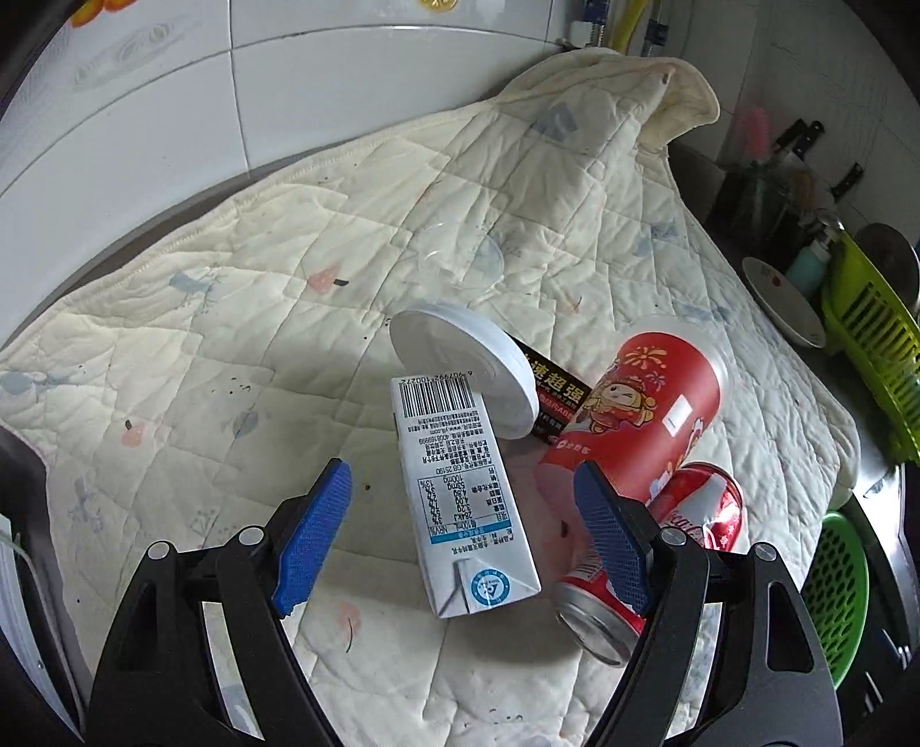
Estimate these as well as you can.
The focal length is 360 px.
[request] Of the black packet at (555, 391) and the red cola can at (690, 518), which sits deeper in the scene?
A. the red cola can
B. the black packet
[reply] B.
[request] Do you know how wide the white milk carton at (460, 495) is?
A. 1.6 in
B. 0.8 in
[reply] A.
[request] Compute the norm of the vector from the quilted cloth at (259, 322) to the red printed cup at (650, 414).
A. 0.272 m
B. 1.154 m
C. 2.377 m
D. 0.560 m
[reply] A.
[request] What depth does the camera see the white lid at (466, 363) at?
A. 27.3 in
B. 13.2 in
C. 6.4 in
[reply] C.
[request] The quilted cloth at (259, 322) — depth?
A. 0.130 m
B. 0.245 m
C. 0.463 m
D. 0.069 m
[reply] B.
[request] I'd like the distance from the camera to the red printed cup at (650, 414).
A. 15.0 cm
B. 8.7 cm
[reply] A.
